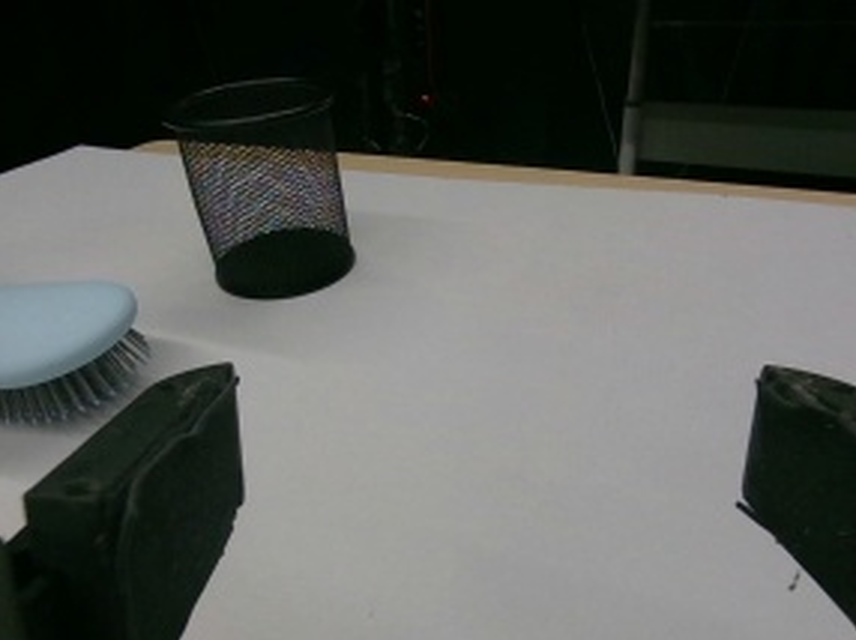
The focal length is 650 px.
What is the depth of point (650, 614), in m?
0.19
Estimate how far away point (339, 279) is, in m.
0.38
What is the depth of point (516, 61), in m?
1.78
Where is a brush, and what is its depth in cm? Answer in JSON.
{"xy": [25, 351], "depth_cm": 26.0}
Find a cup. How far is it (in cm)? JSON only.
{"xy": [252, 133], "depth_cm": 30.9}
